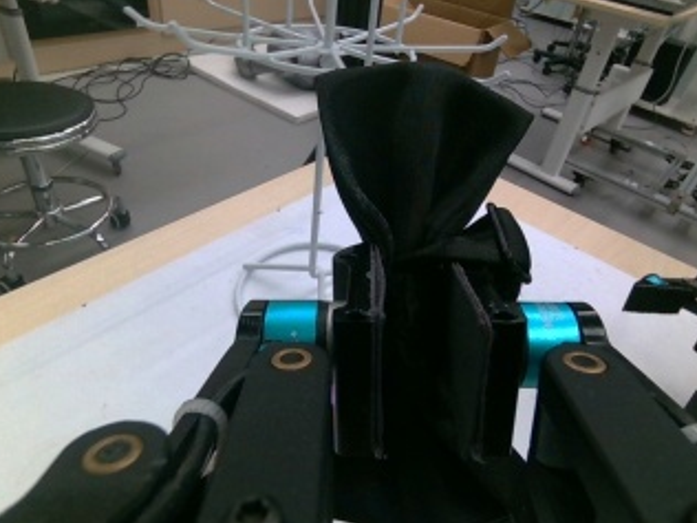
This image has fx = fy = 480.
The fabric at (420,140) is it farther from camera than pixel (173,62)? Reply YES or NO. NO
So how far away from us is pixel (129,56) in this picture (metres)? About 2.469 m from the camera.
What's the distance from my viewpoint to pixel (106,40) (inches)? Its depth is about 92.7 in.
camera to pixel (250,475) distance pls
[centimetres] Roughly 5.0 cm from the viewpoint.
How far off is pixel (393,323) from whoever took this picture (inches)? The camera is 3.5 in from pixel (393,323).
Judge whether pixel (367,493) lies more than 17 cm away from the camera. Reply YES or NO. NO
